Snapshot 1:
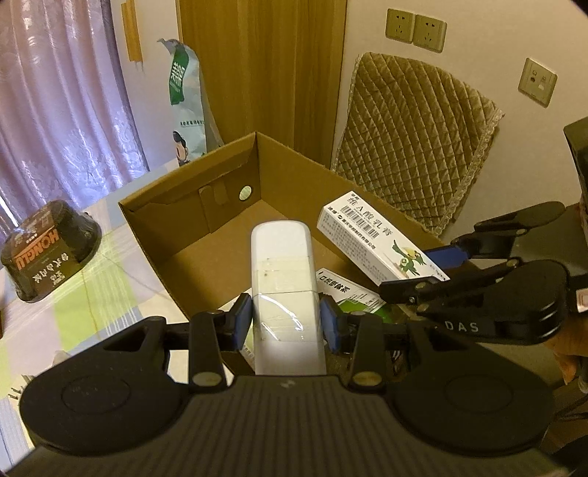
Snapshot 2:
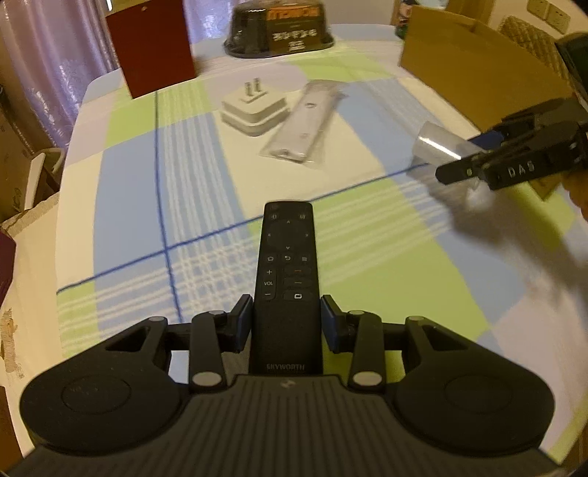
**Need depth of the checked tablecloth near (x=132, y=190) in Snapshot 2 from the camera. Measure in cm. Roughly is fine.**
24 centimetres

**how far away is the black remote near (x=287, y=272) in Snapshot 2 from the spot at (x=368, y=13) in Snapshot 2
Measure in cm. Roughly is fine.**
87 centimetres

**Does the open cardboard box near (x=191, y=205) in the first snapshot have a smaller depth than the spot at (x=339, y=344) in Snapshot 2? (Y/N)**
N

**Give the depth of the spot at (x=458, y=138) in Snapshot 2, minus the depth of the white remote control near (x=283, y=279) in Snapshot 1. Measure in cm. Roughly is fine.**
6 centimetres

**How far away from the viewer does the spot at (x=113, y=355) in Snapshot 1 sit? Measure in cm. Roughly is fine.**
6 centimetres

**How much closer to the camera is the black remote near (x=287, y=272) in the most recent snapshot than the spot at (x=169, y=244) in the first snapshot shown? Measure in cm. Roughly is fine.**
20 centimetres

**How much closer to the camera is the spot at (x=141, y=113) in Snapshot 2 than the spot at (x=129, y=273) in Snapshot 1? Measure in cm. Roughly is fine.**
5 centimetres

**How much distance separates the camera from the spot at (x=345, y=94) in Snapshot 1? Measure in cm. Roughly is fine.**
78 centimetres

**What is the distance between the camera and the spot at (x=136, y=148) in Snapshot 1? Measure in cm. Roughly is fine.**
118 centimetres

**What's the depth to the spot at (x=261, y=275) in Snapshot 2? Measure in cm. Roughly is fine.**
16 centimetres

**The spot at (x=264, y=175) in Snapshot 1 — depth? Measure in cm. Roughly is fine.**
41 centimetres

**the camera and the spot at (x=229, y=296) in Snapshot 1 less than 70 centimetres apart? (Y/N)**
Y

